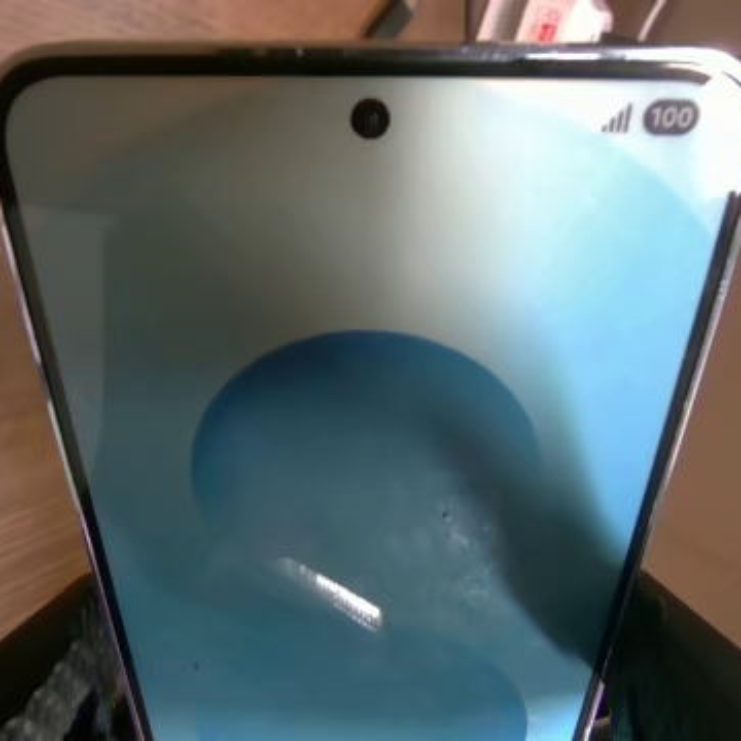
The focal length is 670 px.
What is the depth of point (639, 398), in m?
0.078
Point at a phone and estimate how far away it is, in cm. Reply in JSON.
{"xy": [371, 254], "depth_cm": 7.1}
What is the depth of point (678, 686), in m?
0.069
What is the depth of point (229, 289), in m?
0.073
